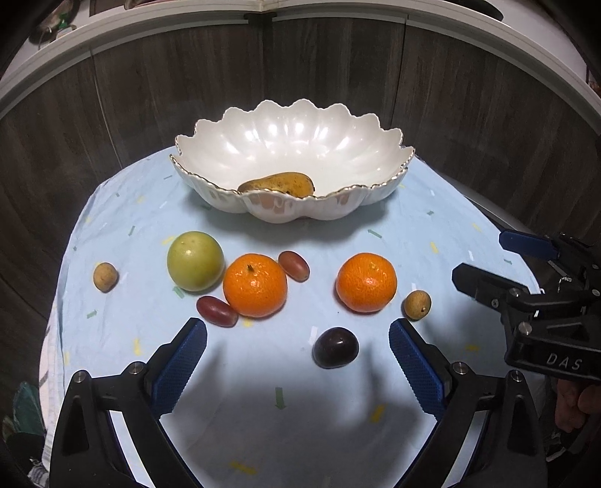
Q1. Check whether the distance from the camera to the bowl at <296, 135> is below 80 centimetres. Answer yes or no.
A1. yes

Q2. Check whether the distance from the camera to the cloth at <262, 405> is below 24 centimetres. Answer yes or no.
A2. yes

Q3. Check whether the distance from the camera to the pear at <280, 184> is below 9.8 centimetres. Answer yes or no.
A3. no

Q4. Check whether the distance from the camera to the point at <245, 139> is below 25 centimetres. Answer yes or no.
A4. no

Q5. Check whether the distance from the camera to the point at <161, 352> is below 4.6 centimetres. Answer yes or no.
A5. no

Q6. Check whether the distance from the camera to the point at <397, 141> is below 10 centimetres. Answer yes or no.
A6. no

